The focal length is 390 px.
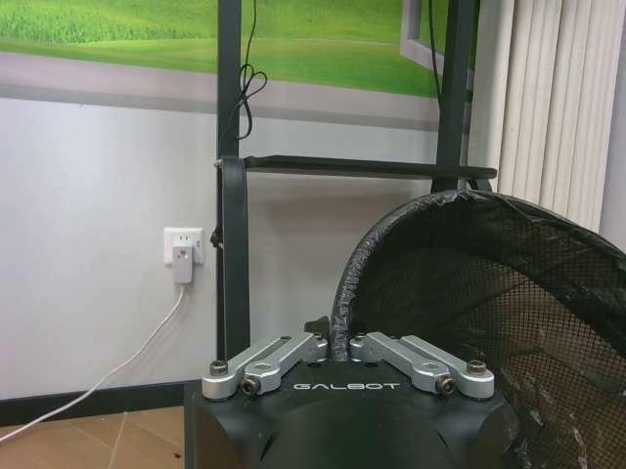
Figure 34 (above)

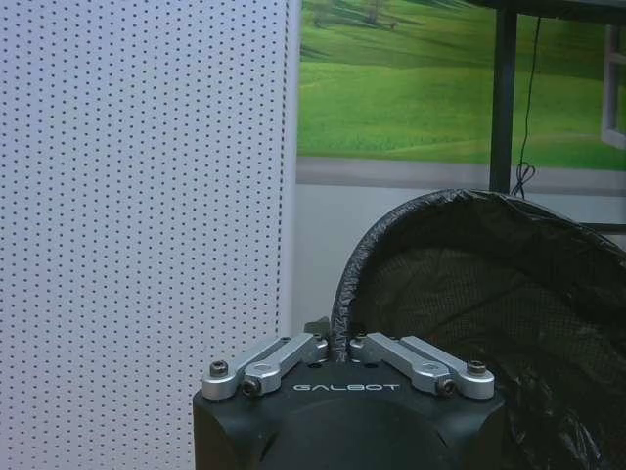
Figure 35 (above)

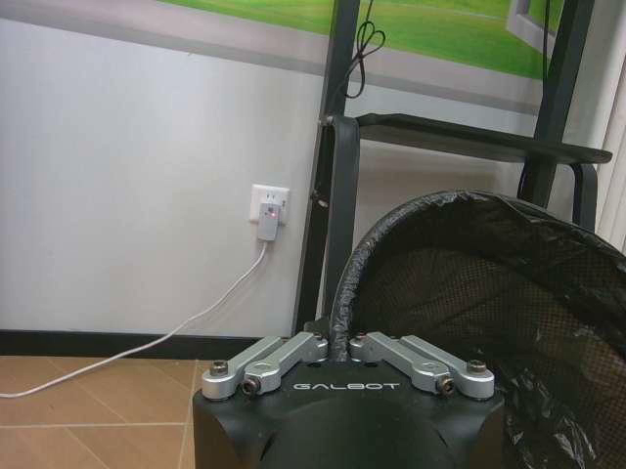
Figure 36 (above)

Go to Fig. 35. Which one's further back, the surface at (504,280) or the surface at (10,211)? The more distant is the surface at (10,211).
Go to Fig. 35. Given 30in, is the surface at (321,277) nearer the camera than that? No.
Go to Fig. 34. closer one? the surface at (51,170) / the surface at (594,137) The surface at (51,170) is closer to the camera.
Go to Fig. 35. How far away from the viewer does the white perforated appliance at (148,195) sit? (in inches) It's roughly 24.2in from the lens.
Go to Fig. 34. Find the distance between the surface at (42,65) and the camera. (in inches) 29.6in or so.
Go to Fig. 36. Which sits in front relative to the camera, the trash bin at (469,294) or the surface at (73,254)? Closer: the trash bin at (469,294)
